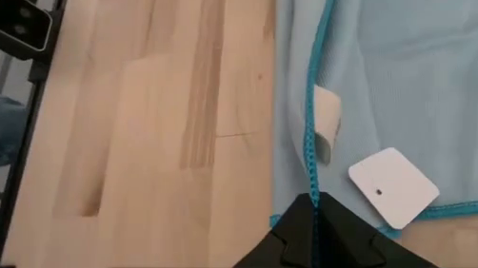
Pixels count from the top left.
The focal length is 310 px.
The white tag seen at [399, 190] is approximately 4.0 cm in width.
The light blue towel seen at [448, 59] and the white tag seen at [399, 190] sit about 8.7 cm from each other.
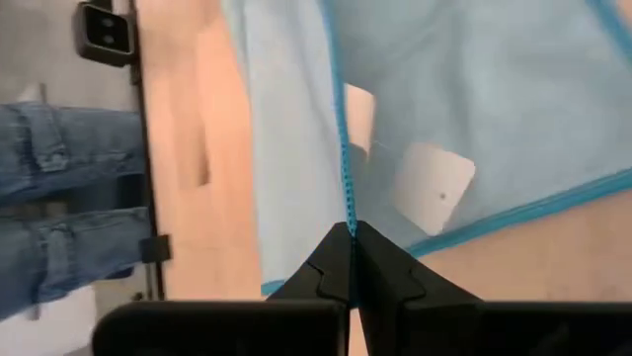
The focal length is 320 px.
The light blue towel seen at [497, 75] and the white tag seen at [435, 173] sit about 5.4 cm from each other.
